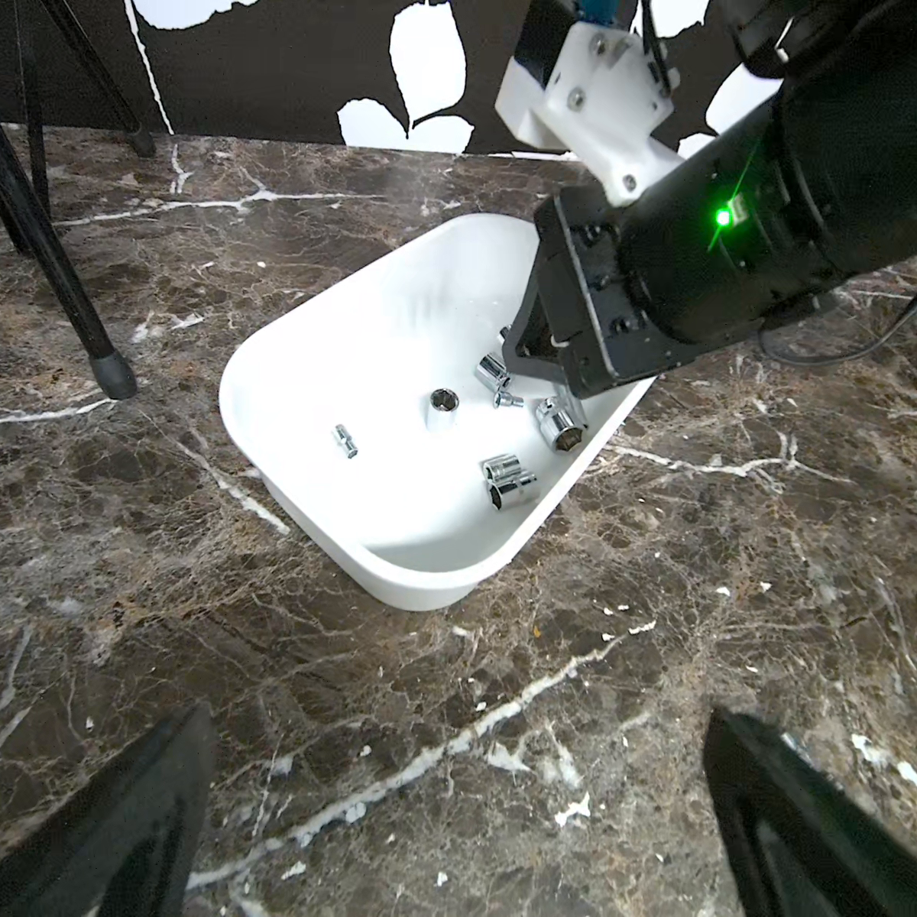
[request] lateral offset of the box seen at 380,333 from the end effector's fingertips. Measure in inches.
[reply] 2.1 in to the left
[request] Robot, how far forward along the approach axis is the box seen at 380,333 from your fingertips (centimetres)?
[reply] 26.2 cm
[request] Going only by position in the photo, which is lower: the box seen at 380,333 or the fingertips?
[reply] the fingertips
